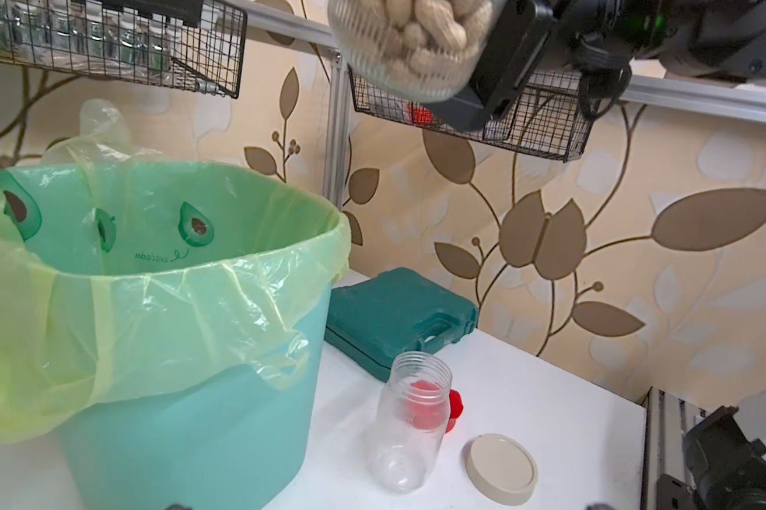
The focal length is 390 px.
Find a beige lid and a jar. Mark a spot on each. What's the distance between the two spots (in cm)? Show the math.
Beige lid: pixel (502, 470), depth ≈ 44.3 cm
Jar: pixel (412, 6), depth ≈ 18.0 cm
Difference in the image plane ≈ 32.8 cm
Depth difference = 44.3 - 18.0 = 26.3 cm
Straight-line distance = sqrt(difference in the image plane^2 + depth difference^2) = sqrt(32.8^2 + 26.3^2) = 42.0 cm
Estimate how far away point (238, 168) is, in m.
0.388
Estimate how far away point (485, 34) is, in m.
0.200
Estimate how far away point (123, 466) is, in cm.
24.6
